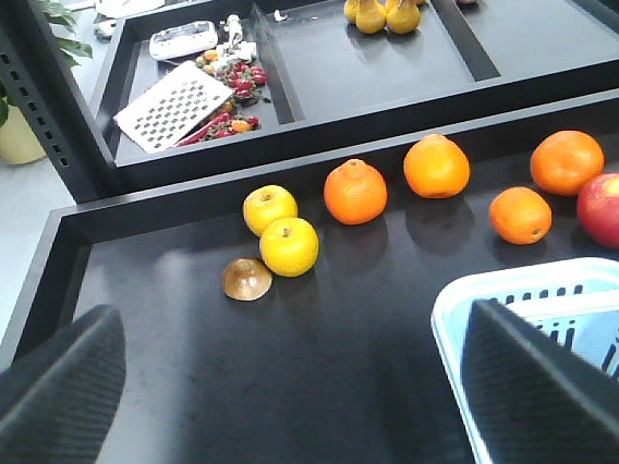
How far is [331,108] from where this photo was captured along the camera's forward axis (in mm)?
1056

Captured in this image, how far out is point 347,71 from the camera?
1151 millimetres

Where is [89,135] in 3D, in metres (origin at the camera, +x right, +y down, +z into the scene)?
(-0.335, -0.147, 0.814)

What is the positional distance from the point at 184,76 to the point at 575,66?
0.748 metres

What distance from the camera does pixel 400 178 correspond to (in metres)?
0.861

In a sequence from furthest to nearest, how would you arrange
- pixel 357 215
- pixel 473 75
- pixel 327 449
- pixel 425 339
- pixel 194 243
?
pixel 473 75
pixel 194 243
pixel 357 215
pixel 425 339
pixel 327 449

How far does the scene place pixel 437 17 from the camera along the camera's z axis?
1.260 metres

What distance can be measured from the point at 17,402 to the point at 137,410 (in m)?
0.610

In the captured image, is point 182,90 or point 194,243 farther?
point 182,90

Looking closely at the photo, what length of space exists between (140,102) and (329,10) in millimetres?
574

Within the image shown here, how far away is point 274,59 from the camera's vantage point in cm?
117.2

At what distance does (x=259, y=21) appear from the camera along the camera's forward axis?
1.309m

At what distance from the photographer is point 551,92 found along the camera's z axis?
922 mm

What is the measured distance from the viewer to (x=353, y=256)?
29.97 inches

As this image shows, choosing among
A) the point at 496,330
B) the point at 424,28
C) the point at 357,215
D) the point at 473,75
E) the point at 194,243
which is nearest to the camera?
the point at 496,330

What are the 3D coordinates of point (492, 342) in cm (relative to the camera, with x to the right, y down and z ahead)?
(3.6, 2.2, 10.9)

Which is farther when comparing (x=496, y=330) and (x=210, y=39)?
(x=210, y=39)

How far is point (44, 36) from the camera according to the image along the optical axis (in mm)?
709

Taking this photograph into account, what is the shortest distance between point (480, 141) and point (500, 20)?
51.6cm

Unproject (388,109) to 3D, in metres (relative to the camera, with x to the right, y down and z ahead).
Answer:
(0.132, -0.205, 0.896)

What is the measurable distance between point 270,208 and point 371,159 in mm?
181

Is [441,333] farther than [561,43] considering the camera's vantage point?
No

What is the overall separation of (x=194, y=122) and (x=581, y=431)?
3.356 ft
